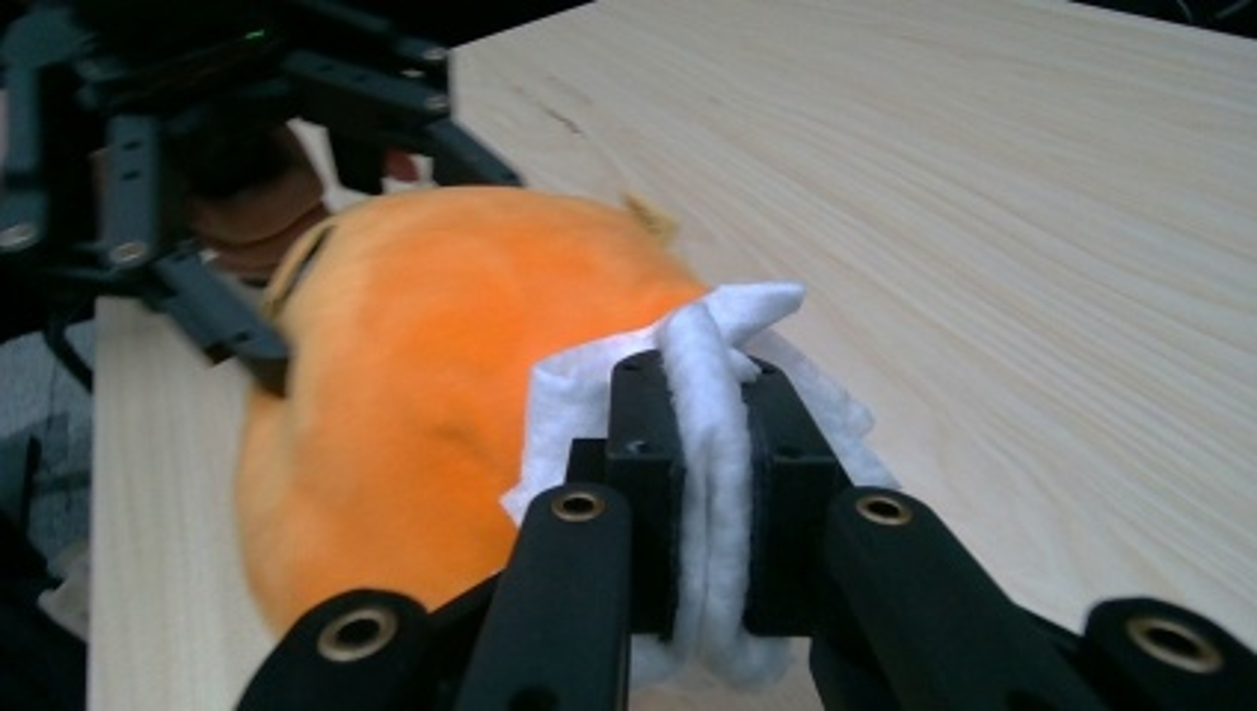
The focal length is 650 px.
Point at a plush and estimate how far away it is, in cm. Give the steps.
Location: (443, 285)
Endpoints: (257, 596), (553, 196)
Size in the image = sqrt((553 - 257)**2 + (596 - 196)**2) = 498 px
Real size ~ 10.4 cm
Distance = focal length * real size / size in the image = 650 * 10.4 / 498 = 13.6 cm
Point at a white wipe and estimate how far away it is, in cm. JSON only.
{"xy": [712, 333], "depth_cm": 9.4}
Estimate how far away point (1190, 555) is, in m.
0.168
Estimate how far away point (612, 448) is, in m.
0.074
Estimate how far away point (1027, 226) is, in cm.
27.1
